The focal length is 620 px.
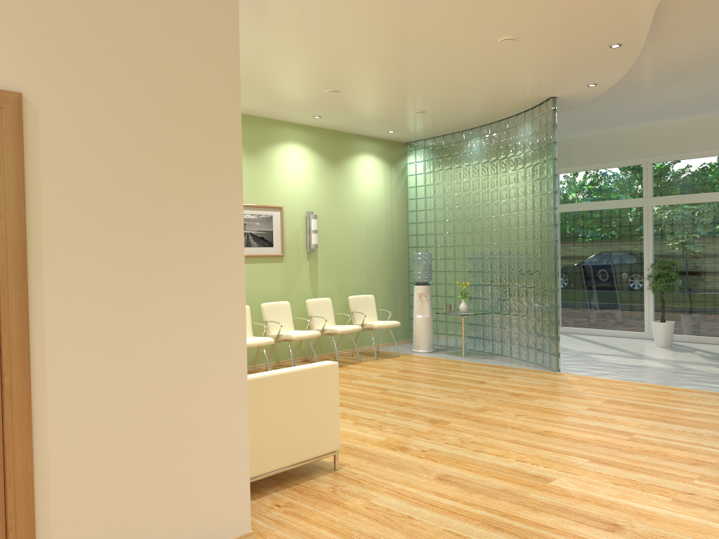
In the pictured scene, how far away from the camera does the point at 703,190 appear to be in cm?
969

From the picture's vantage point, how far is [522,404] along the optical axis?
19.7 ft

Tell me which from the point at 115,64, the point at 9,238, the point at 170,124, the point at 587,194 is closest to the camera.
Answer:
the point at 9,238

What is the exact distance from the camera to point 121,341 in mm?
2728

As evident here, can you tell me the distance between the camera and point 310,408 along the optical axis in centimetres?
407

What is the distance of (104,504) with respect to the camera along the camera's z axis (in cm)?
267

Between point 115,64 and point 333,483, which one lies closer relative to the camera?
point 115,64

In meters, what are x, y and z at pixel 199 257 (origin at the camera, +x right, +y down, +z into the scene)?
(-0.77, -0.06, 3.01)

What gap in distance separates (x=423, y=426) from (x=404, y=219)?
5539mm

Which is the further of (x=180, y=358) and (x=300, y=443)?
(x=300, y=443)

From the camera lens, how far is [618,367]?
784cm

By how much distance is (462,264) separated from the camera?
31.5 feet

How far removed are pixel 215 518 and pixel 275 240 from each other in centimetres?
566

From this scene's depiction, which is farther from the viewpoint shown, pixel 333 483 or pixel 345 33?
pixel 345 33

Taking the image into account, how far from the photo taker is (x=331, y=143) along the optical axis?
922 centimetres

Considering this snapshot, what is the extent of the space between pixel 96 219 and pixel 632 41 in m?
4.99

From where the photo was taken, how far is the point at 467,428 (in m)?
5.22

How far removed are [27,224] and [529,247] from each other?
6.82m

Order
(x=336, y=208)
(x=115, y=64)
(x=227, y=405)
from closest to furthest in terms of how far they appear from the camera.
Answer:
(x=115, y=64) → (x=227, y=405) → (x=336, y=208)

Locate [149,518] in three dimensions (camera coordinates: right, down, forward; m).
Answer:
(-0.95, 1.13, 2.82)

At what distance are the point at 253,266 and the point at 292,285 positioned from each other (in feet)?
2.35

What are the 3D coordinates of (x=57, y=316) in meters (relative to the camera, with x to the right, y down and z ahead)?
(-1.23, 0.19, 2.54)

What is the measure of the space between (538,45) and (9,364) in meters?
5.04
